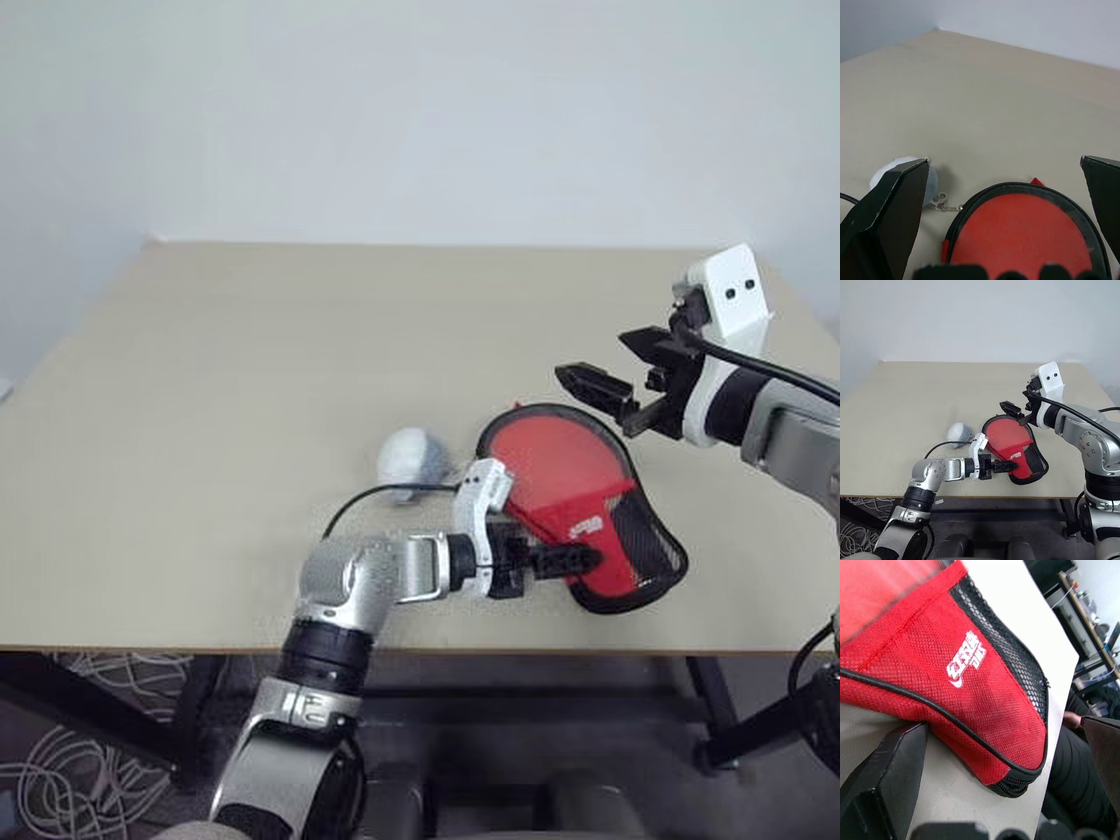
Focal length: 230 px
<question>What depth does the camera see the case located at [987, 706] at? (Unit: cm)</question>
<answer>12.1 cm, roughly.</answer>
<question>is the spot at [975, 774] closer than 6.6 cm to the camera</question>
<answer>No</answer>
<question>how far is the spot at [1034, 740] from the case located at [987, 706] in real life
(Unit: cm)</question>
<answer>It comes to 4.4 cm.</answer>
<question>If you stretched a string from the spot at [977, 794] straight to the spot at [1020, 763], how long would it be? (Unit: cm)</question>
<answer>About 2.7 cm apart.</answer>
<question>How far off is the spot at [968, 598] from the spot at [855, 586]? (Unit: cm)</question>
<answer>8.5 cm or so.</answer>
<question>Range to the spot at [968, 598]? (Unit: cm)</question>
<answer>It's 16.4 cm away.</answer>
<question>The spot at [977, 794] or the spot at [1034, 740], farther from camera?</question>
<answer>The more distant is the spot at [1034, 740].</answer>
